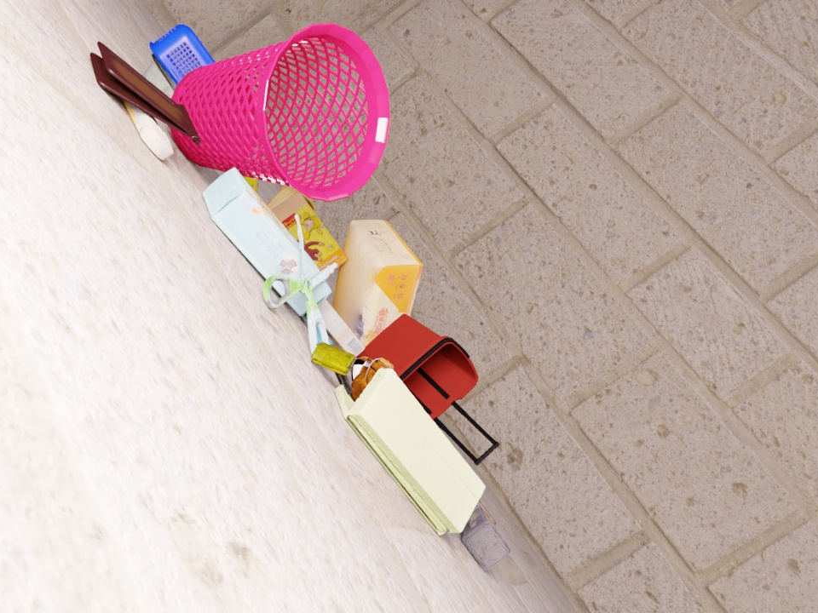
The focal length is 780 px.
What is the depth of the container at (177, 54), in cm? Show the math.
Edges: (166, 32), (193, 70)
True size ≈ 6.4 cm
Apparent size = √((193 - 166)² + (70 - 32)²) = 47 px
Depth = focal length × true size / apparent size = 780 × 6.4 / 47 = 106.2 cm
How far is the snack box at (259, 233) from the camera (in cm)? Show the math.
Edges: (214, 179), (319, 302)
True size ≈ 18.4 cm
Apparent size = √((319 - 214)² + (302 - 179)²) = 162 px
Depth = focal length × true size / apparent size = 780 × 18.4 / 162 = 88.6 cm
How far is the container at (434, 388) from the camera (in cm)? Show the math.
Edges: (378, 334), (499, 445)
True size ≈ 22.6 cm
Apparent size = √((499 - 378)² + (445 - 334)²) = 164 px
Depth = focal length × true size / apparent size = 780 × 22.6 / 164 = 107.5 cm
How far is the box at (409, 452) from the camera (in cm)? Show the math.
Edges: (340, 386), (458, 534)
True size ≈ 19.6 cm
Apparent size = √((458 - 340)² + (534 - 386)²) = 189 px
Depth = focal length × true size / apparent size = 780 × 19.6 / 189 = 80.9 cm
